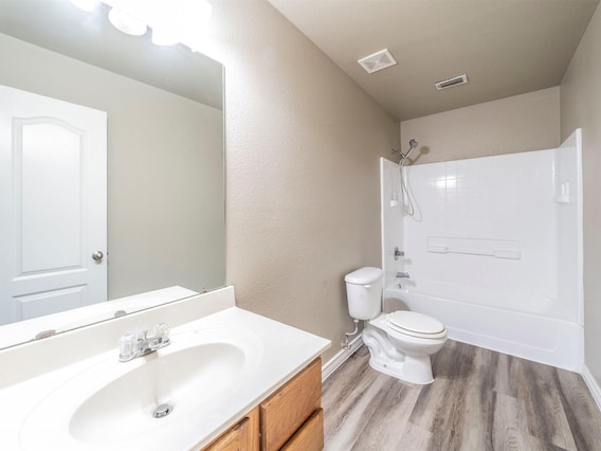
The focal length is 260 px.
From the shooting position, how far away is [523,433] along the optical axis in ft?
4.62

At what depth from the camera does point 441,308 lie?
8.25ft

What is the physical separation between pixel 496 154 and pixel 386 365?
7.91ft

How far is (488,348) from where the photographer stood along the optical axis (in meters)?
2.29

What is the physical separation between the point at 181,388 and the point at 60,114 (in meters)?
0.97

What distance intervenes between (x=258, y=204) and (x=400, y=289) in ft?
6.49

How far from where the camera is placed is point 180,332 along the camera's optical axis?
3.32 feet

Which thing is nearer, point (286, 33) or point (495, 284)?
point (286, 33)

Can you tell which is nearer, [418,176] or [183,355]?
[183,355]

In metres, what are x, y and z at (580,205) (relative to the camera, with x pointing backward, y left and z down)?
(-1.90, -2.05, -0.14)

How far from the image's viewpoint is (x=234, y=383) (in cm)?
70

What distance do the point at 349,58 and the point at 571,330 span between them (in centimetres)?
263

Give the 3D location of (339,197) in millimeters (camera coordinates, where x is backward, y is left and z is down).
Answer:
(-2075, -308, -220)

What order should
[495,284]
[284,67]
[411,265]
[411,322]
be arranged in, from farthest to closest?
1. [411,265]
2. [495,284]
3. [411,322]
4. [284,67]

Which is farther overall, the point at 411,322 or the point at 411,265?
the point at 411,265

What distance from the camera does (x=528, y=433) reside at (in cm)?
141

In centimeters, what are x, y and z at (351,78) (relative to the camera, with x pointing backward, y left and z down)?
(-225, -44, -125)

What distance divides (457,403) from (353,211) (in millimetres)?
1490

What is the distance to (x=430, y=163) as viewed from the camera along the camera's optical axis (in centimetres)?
309

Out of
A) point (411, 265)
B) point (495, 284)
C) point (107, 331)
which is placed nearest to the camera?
point (107, 331)

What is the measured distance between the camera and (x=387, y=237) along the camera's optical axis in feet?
9.24

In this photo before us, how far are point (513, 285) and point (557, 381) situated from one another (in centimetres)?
98

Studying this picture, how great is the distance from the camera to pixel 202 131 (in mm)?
1235
